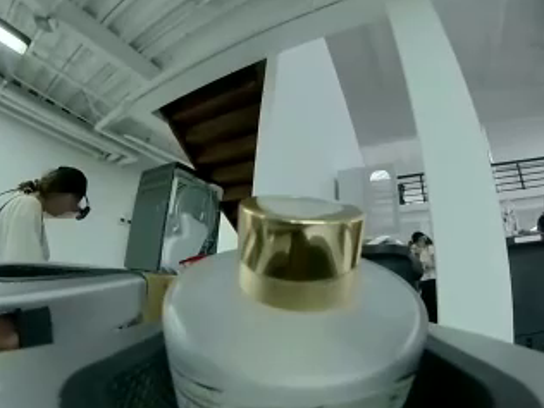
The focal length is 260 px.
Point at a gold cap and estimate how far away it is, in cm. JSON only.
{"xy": [298, 247], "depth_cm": 5.6}
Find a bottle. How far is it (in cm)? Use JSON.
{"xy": [293, 341], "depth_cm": 5.3}
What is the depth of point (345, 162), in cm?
288.0
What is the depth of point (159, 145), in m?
3.017
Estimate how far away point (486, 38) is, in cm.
384.6
